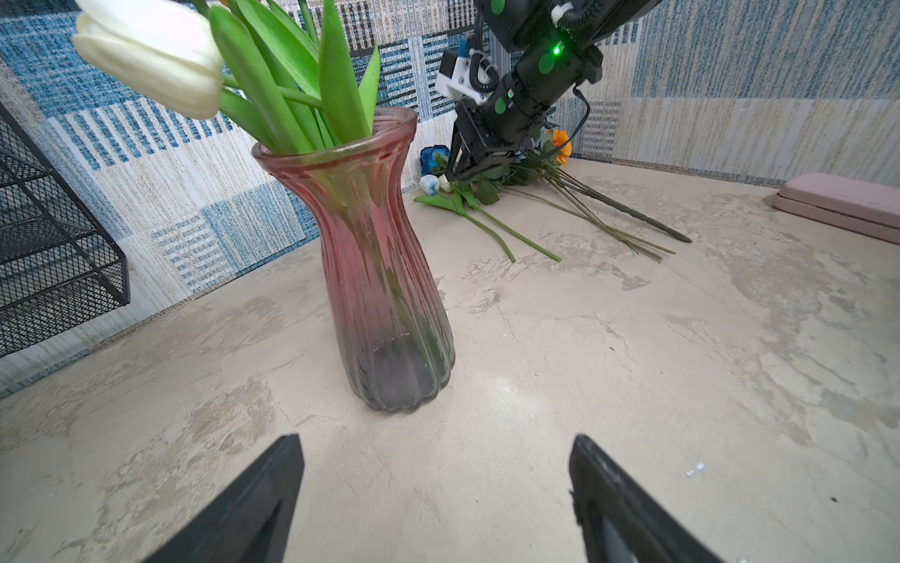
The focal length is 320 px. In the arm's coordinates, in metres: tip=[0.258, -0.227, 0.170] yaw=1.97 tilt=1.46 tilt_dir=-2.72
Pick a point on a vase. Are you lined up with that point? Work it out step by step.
Vase: pixel (385, 292)
Going straight down, the gripper lands: below the image
Error right in the image ≈ -0.037 m
Error up in the image ≈ 0.128 m
Image right, in the arm's axes = (cos(yaw), sin(yaw)) = (cos(1.97), sin(1.97)) = (-0.389, 0.921)
Image up, in the arm's axes = (-sin(yaw), cos(yaw)) = (-0.921, -0.389)
Move = error right × image right + error up × image up = -0.037 × (-0.389, 0.921) + 0.128 × (-0.921, -0.389) = (-0.103, -0.084) m
New position = tip + move = (0.258, -0.227) + (-0.103, -0.084) = (0.155, -0.311) m
Length of the move = √((-0.103)² + (-0.084)²) = 0.133 m
Lined up (within 0.02 m)? 0.133 ≥ 0.02, so no
